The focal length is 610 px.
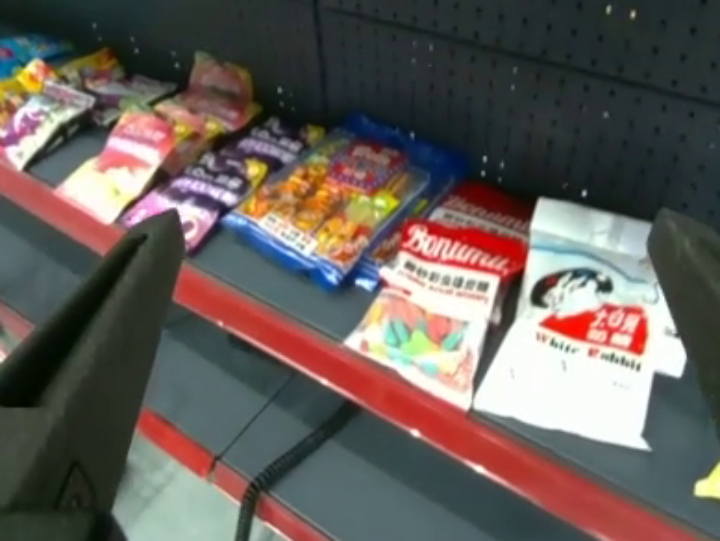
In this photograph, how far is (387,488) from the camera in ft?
2.94

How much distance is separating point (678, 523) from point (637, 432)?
0.07 m

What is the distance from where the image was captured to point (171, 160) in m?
0.76

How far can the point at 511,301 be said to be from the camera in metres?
0.57

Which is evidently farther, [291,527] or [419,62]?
[291,527]

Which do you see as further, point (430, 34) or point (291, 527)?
point (291, 527)

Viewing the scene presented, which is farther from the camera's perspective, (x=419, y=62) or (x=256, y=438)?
(x=256, y=438)

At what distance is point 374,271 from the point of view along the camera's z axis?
2.048ft

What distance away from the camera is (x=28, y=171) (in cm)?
79.5

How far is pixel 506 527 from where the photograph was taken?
85.1 cm

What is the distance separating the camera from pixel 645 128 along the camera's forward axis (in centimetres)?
58.7

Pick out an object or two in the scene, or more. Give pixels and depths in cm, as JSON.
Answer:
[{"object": "candy bags", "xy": [330, 188], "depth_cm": 68.3}]

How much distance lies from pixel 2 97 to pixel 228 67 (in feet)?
1.10

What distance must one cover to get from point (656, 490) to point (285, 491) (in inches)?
22.57

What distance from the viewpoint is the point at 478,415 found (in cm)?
52.0

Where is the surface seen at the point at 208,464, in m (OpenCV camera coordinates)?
(-0.234, 0.301, 0.961)

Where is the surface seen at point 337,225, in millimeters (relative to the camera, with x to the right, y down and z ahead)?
(-22, -48, 643)

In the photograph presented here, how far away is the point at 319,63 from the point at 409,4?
0.548 feet
